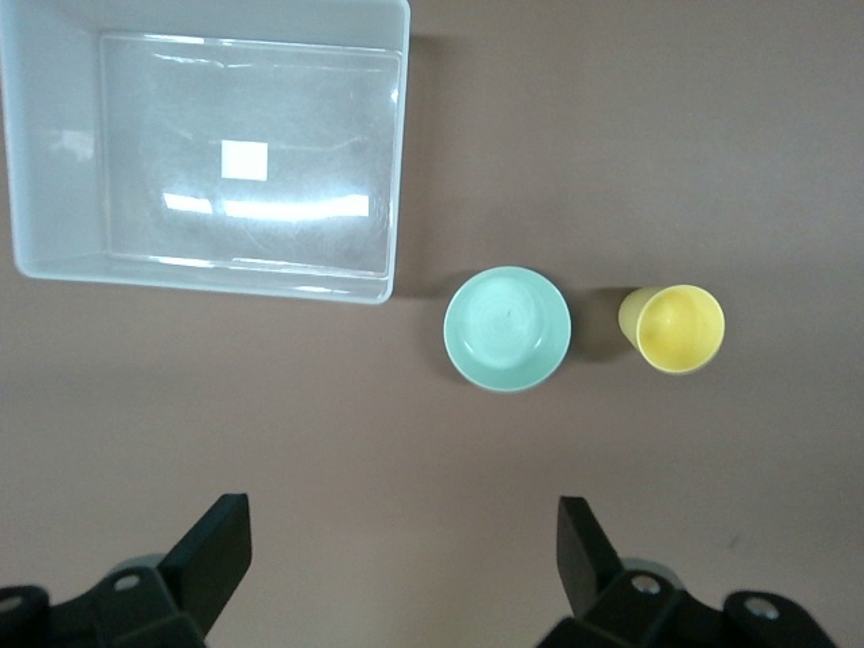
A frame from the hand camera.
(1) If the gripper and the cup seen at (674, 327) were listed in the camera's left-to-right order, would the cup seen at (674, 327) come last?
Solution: yes
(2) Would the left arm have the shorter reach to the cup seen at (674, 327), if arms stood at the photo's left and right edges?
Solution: no
